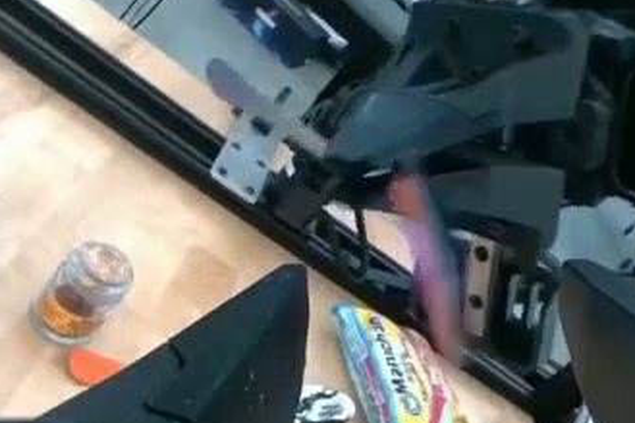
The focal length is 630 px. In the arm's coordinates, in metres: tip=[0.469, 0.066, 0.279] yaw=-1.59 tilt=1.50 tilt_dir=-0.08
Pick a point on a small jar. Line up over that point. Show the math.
Small jar: pixel (85, 290)
Where the gripper would land: below the picture
Offset right in the picture ≈ -0.043 m
Offset up in the picture ≈ 0.200 m
Picture right, in the arm's axes = (cos(yaw), sin(yaw)) = (cos(-1.59), sin(-1.59)) = (-0.019, -1.000)
Picture up, in the arm's axes = (-sin(yaw), cos(yaw)) = (1.000, -0.019)
Move = offset right · picture right + offset up · picture up = -0.043 · (-0.019, -1.000) + 0.200 · (1.000, -0.019) = (0.201, 0.039) m
Target = tip + move = (0.469, 0.066) + (0.201, 0.039) = (0.670, 0.105) m
Length of the move = √(0.201² + 0.039²) = 0.205 m
Lined up to begin with (within 0.02 m)? 0.205 ≥ 0.02, so no
